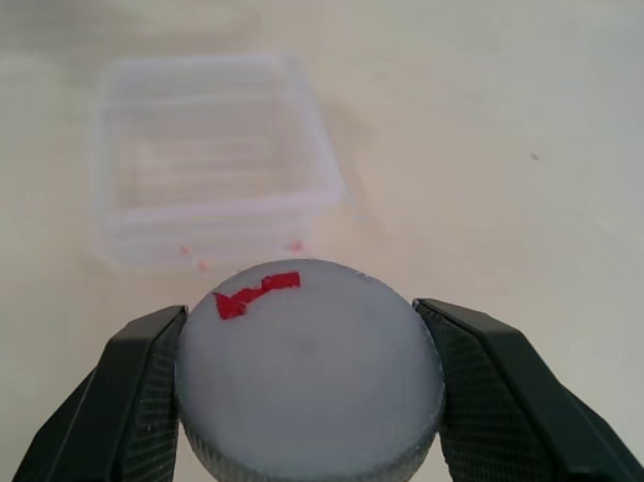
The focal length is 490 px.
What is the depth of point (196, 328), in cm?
9.0
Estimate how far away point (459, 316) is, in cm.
8.6
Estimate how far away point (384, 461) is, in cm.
7.3
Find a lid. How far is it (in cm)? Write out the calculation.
Position in the image: (309, 382)
Edge pixels: (174, 378), (443, 396)
Size in pixels = sqrt((443 - 174)**2 + (396 - 378)**2) = 270 px
Actual size ~ 4.6 cm
Depth = focal length * actual size / size in pixels = 490 * 4.6 / 270 = 8.3 cm
